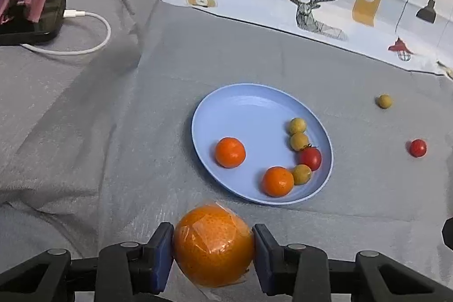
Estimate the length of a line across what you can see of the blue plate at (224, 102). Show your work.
True size ≈ 19.7 cm
Edges: (198, 105), (324, 184)
Apparent size = √((324 − 198)² + (184 − 105)²) = 149 px
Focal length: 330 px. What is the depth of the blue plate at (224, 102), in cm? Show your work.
Depth = focal length × true size / apparent size = 330 × 19.7 / 149 = 43.6 cm
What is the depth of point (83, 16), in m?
0.31
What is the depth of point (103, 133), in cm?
37.8
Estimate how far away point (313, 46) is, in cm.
62.3
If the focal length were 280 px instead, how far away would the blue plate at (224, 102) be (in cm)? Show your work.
Depth = focal length × true size / apparent size = 280 × 19.7 / 149 = 37.0 cm
